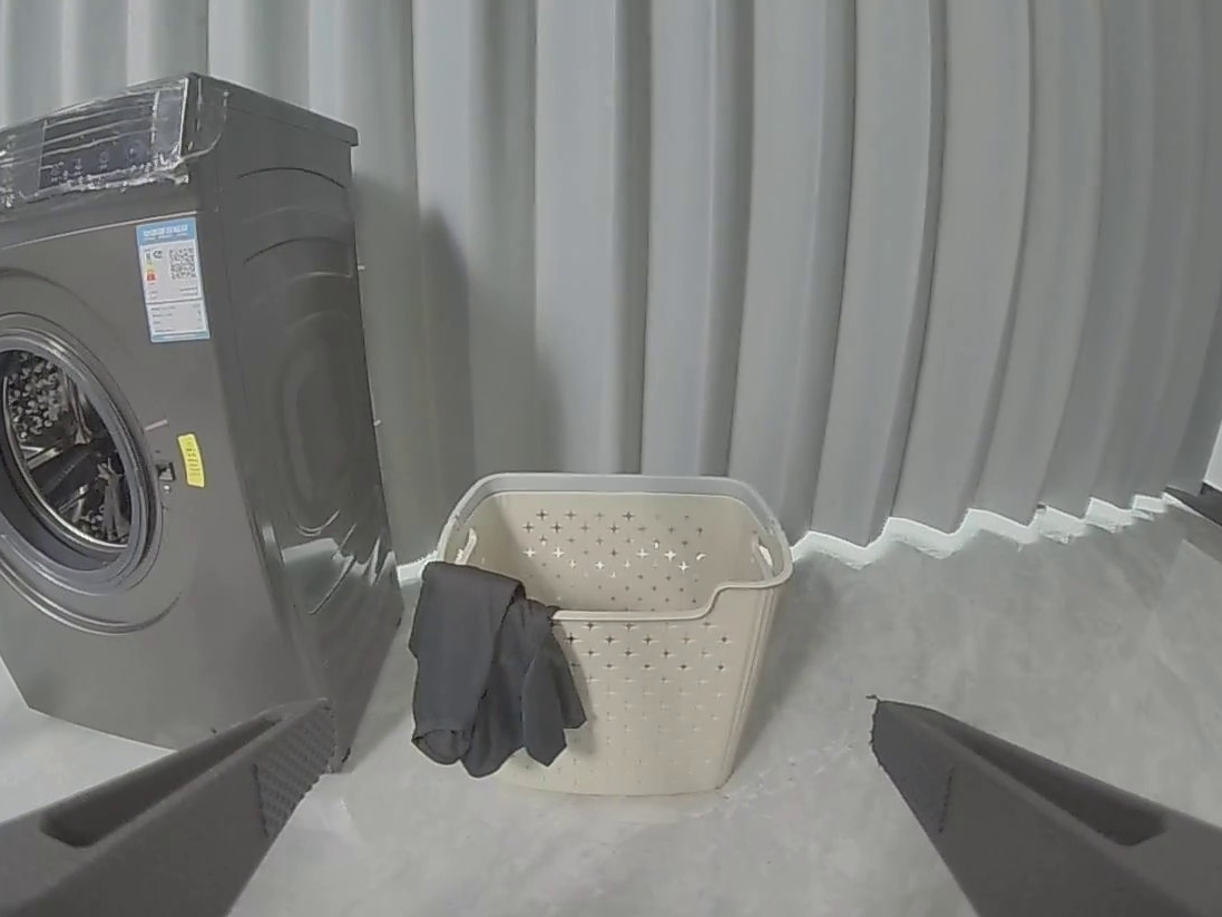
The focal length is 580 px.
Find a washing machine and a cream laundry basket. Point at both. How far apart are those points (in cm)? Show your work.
Washing machine: pixel (117, 420), depth: about 50.0 cm
Cream laundry basket: pixel (660, 575), depth: about 82.7 cm
Offset across the image: about 63.8 cm
Depth offset = 82.7 - 50.0 = 32.7 cm
Distance = sqrt(offset across the image^2 + depth offset^2) = sqrt(63.8^2 + 32.7^2) = 71.7 cm
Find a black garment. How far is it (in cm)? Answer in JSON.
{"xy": [496, 682], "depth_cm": 54.9}
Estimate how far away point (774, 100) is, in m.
0.937
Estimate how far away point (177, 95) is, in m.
0.400
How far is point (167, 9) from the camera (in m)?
0.782
